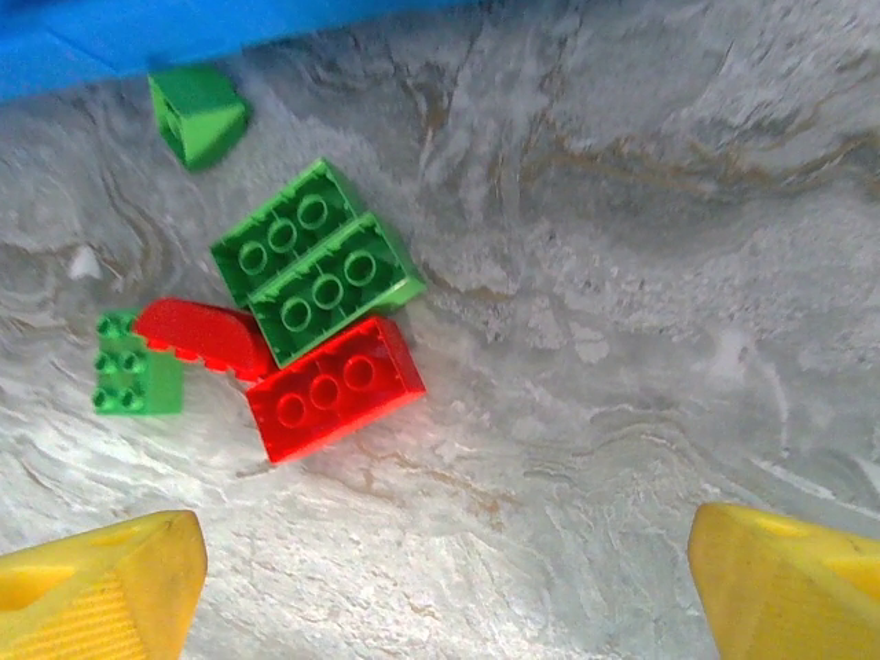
Is the gripper horizontally offset to the right of the red lego at pixel (x=359, y=377)? (Y/N) Answer: Y
Please state how far the green lego at pixel (x=362, y=271) has to travel left/right, up/down and forward/back, in directions relative to the camera, to get to the blue tray at pixel (x=59, y=44). Answer: left 13.3 cm, then up 9.9 cm, then forward 1.9 cm
In the image, does the blue tray at pixel (x=59, y=44) appear up or down from the red lego at pixel (x=359, y=377)? Answer: up
